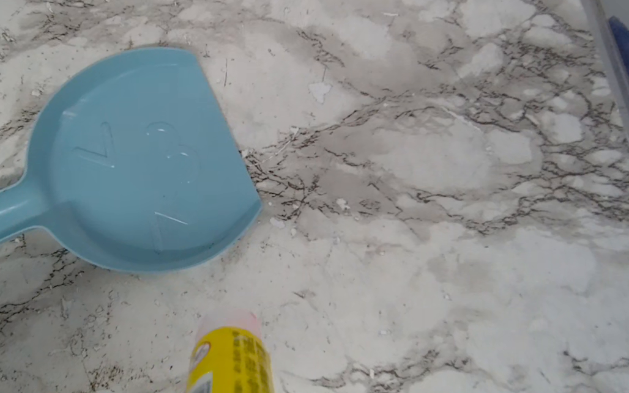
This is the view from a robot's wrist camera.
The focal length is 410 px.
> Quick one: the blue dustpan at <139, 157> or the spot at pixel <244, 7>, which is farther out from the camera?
spot at pixel <244, 7>
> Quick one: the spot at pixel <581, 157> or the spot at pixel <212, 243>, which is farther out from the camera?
spot at pixel <581, 157>
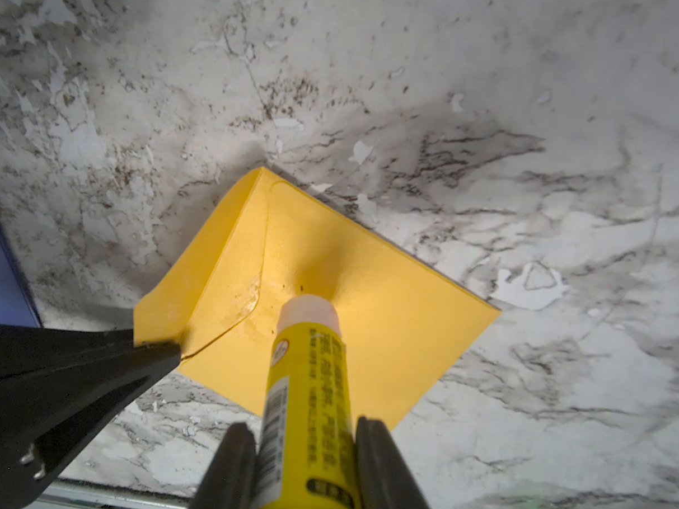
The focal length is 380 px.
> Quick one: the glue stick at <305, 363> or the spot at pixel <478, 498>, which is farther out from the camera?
spot at pixel <478, 498>
